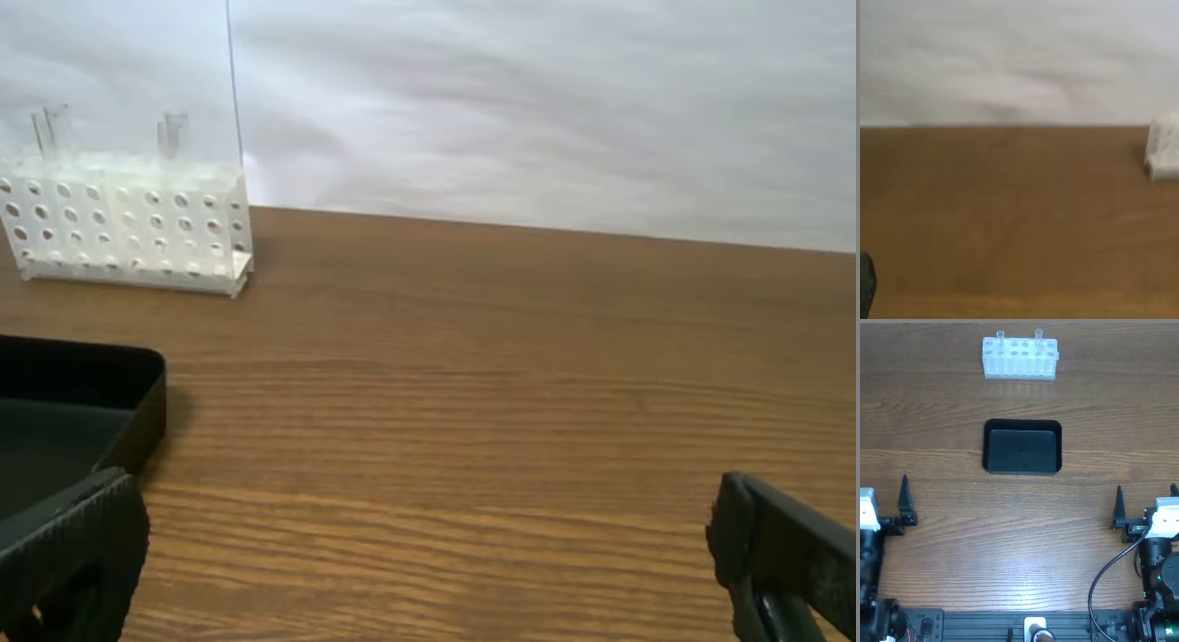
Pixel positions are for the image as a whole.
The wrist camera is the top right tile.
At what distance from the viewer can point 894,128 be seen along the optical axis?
0.673 m

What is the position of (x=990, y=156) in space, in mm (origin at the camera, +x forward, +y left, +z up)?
(566, 49, 5)

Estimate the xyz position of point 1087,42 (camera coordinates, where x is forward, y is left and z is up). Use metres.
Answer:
(0.572, -0.122, 0.208)

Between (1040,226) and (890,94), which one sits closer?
(1040,226)

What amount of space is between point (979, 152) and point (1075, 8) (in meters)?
0.297

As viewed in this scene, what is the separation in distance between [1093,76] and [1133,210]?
0.281 metres

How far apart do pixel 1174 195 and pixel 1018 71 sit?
1.134ft

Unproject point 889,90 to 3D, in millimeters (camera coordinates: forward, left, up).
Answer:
(644, 253, 136)

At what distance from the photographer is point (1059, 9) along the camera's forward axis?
1.799 feet

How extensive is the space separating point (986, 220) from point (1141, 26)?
419 millimetres

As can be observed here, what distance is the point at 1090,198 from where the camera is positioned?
45.5 cm

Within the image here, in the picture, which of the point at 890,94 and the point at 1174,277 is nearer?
the point at 1174,277

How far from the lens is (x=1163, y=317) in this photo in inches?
11.81

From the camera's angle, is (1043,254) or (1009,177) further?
(1009,177)

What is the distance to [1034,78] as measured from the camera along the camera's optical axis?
0.612 m

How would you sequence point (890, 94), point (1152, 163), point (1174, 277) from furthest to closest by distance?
point (890, 94) → point (1152, 163) → point (1174, 277)

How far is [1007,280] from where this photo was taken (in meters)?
0.347

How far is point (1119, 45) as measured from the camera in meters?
0.570

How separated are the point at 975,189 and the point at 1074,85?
0.924 ft

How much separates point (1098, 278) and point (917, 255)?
0.675 ft

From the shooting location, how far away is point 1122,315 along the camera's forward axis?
304 millimetres

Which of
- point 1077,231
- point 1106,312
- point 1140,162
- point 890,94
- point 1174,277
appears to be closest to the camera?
point 1106,312

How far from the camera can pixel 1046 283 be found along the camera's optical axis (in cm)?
34.1
